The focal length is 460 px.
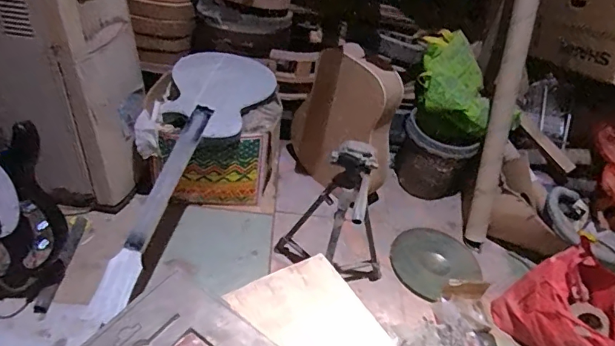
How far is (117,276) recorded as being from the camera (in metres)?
0.984

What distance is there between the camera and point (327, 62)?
1.549 metres

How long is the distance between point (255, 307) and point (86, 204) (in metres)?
0.839

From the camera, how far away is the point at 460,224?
1.663 metres

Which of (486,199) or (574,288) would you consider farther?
(486,199)

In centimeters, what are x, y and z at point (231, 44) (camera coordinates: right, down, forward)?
(-25.6, -43.3, 155.7)

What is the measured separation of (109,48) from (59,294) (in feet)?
2.185

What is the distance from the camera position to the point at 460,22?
1.616 m

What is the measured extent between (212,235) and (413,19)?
0.995 m

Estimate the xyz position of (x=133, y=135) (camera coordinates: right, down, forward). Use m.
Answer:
(-0.511, -0.109, 1.359)

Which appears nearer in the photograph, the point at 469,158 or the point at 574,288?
the point at 574,288

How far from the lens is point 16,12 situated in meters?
1.062

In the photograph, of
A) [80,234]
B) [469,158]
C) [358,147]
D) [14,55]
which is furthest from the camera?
[469,158]

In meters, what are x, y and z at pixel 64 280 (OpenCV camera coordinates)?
(-0.644, 0.286, 1.226)

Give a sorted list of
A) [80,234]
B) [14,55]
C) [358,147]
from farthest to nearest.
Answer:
[80,234] → [14,55] → [358,147]

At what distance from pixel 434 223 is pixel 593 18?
85.1cm

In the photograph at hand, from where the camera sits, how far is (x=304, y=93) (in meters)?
1.652

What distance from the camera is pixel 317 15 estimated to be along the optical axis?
153.0 centimetres

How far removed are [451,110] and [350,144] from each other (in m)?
0.587

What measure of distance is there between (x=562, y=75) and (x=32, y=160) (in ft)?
5.484

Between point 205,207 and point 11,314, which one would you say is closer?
point 11,314

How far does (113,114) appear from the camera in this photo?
4.185 ft

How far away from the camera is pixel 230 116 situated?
1354 millimetres
